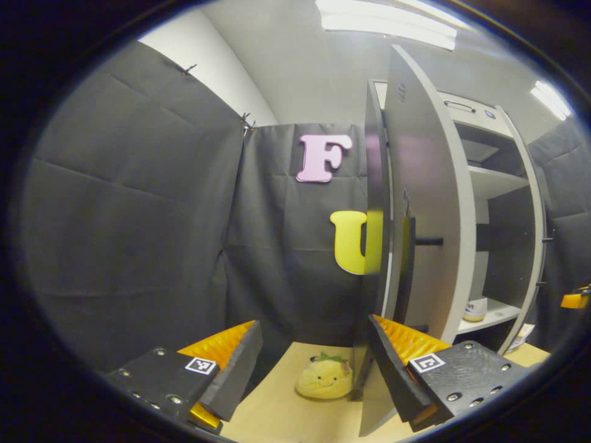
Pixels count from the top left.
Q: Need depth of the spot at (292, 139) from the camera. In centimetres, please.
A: 103.6 cm
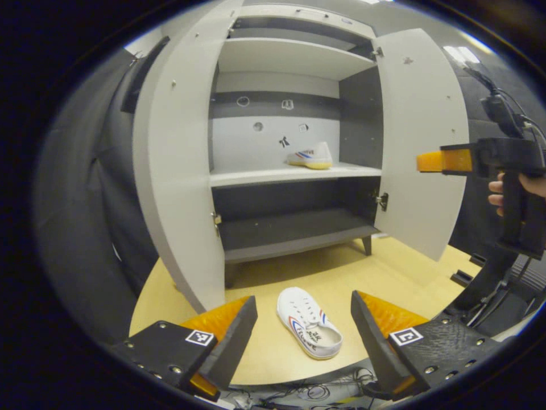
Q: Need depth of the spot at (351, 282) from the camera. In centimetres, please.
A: 43.4 cm
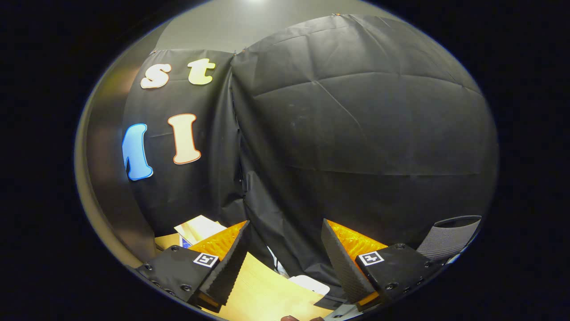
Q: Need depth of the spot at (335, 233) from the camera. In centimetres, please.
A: 10.7 cm
